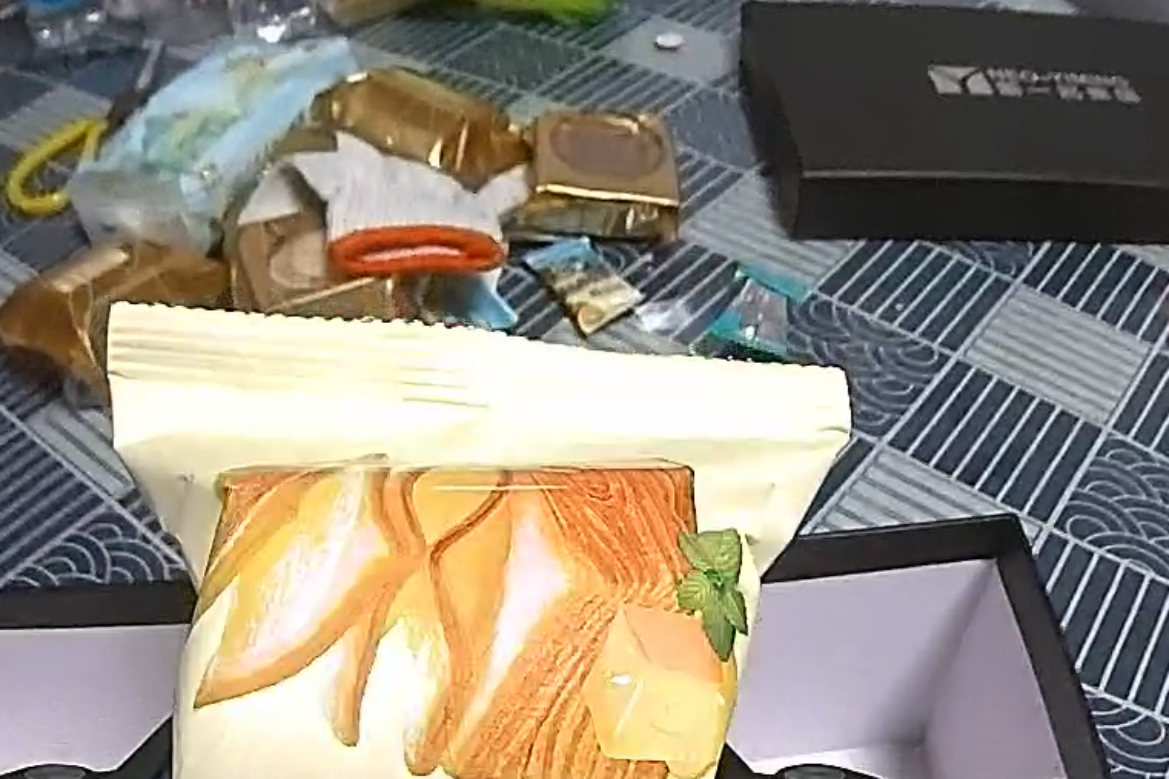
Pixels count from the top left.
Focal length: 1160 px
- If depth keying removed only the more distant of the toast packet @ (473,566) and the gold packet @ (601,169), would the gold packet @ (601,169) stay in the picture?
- no
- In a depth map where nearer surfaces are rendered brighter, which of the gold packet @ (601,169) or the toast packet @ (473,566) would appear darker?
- the gold packet
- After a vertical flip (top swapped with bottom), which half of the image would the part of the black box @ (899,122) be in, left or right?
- right
